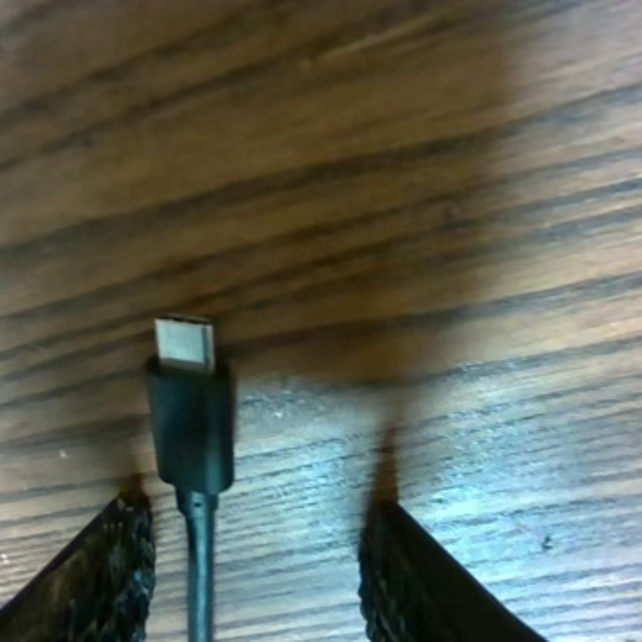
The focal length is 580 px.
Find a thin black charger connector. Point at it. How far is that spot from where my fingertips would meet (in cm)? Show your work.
Where the fingertips would meet: at (266, 531), depth: about 9.5 cm
Thin black charger connector: at (188, 373), depth: about 8.1 cm
Ahead = object depth - fingertip depth = 8.1 - 9.5 = -1.4 cm
Right of the fingertips: about -1.1 cm
Down from the fingertips: about -2.7 cm
Total distance = sqrt(ahead^2 + right^2 + down^2) = sqrt((-1.4)^2 + (-1.1)^2 + (-2.7)^2) = 3.2 cm
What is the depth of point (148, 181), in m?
0.073
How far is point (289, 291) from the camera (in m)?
0.079
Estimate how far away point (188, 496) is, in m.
0.088
